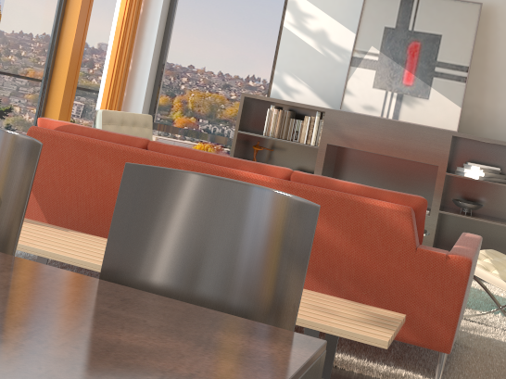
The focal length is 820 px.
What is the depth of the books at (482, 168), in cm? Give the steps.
Opposite edges: (463, 165), (500, 172)
Real size ≈ 35.9 cm
Size in the image = √((500 − 463)² + (172 − 165)²) = 38 px
Depth = focal length × real size ÷ size in the image = 820 × 35.9 ÷ 38 = 774.7 cm
